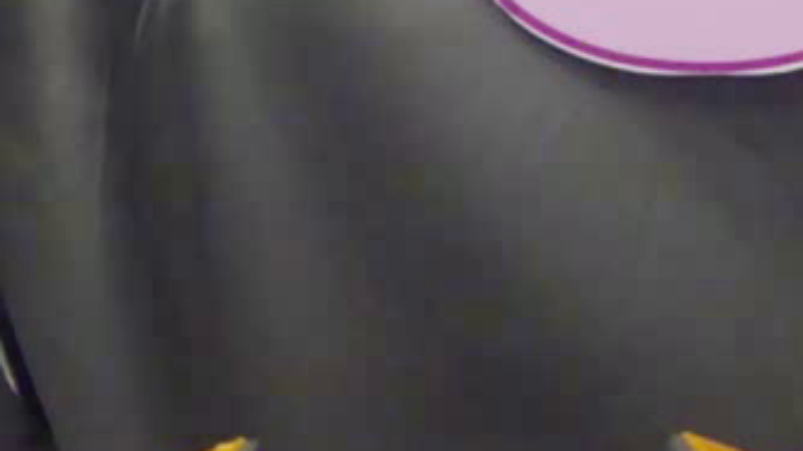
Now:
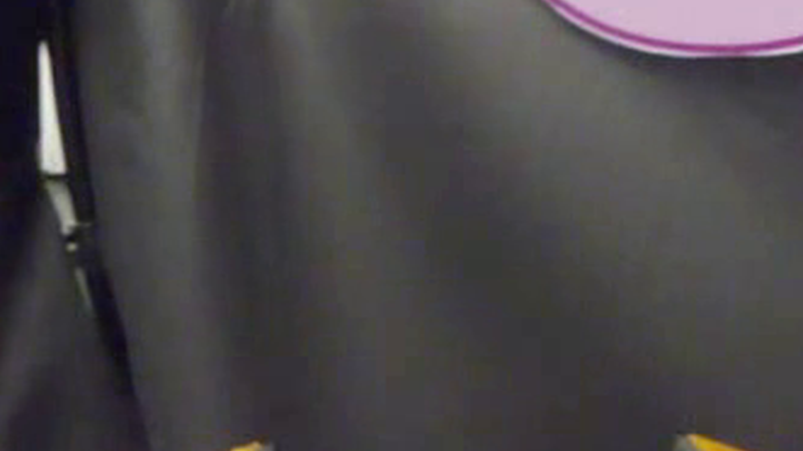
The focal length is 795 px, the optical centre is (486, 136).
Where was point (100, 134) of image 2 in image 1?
out of view
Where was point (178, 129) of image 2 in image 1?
[85, 167]
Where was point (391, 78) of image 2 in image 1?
[329, 97]
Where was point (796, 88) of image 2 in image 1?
[782, 111]
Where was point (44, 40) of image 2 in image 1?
out of view
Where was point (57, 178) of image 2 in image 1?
out of view
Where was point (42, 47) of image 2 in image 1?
out of view
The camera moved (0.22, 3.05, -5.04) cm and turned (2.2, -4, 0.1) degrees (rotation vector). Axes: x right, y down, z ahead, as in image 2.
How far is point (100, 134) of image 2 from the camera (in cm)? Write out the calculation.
Same point in image 1: out of view, so can't triangulate
Depth ~ 35.8 cm
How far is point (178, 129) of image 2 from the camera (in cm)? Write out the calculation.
Same point in image 1: (85, 167)
Lens distortion: too large to triangulate
Depth ~ 36.0 cm
